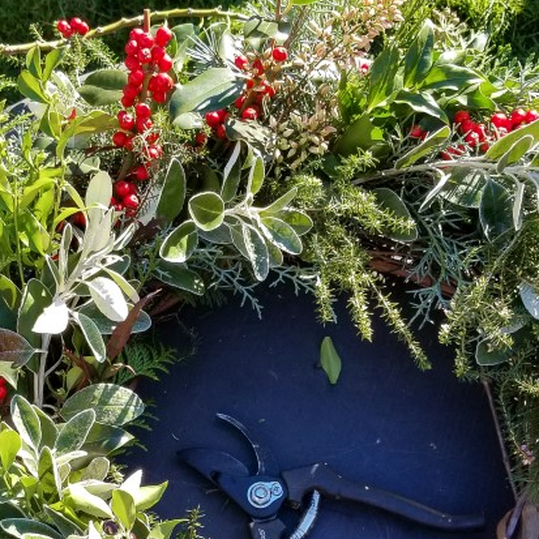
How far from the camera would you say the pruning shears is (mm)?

952 mm

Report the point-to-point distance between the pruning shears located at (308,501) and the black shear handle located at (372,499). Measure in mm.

41 mm

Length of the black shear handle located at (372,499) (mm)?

132 mm

